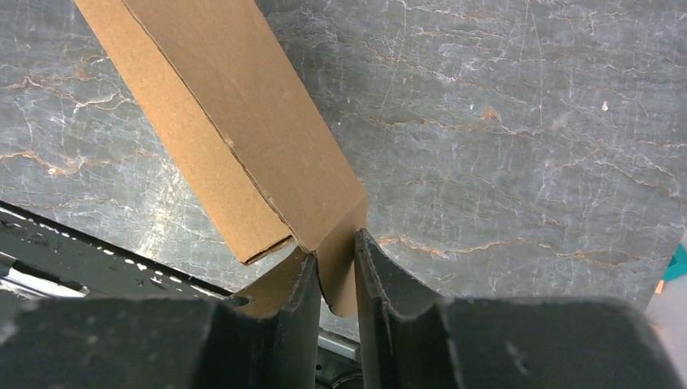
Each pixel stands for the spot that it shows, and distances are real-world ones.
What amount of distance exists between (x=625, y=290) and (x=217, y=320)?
48.1 cm

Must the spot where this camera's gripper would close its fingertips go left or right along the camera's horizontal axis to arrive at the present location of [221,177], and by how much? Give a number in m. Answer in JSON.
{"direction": "left", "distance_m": 0.049}

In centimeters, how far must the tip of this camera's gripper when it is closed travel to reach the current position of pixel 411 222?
21.5

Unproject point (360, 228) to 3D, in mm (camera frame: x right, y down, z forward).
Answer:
(8, 14, 148)

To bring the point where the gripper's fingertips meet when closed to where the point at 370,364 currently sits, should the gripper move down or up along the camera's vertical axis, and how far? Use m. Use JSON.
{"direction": "down", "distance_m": 0.021}

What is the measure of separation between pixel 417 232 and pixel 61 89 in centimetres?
35.8

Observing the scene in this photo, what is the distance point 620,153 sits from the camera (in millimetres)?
366

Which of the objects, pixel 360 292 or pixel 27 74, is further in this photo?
pixel 27 74

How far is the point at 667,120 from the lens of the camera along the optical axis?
367 mm

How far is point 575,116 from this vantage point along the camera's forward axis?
1.173 ft

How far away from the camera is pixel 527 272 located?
14.47 inches

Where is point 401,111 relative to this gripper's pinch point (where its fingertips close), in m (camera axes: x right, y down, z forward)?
(0.060, -0.099, 0.192)

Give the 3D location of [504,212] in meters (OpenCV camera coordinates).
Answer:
(0.167, 0.018, 0.360)

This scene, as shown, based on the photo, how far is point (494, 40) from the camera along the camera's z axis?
344 mm

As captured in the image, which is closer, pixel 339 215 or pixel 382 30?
pixel 339 215

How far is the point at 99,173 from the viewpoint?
12.70 inches

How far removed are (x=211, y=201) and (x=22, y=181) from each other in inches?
11.36

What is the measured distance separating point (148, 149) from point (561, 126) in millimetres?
407

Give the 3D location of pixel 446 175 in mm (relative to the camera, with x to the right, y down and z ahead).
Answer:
(105, -20, 351)

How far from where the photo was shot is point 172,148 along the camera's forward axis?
150 mm

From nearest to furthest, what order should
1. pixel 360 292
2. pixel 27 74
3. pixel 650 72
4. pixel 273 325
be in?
pixel 273 325
pixel 360 292
pixel 27 74
pixel 650 72

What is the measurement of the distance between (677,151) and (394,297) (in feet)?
1.51

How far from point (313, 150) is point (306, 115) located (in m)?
0.02

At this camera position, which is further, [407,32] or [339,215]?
[407,32]

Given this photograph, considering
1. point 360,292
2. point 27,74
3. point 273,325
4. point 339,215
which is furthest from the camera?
point 27,74

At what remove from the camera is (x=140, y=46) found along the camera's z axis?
14.3 centimetres

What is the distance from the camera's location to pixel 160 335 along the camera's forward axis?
32mm
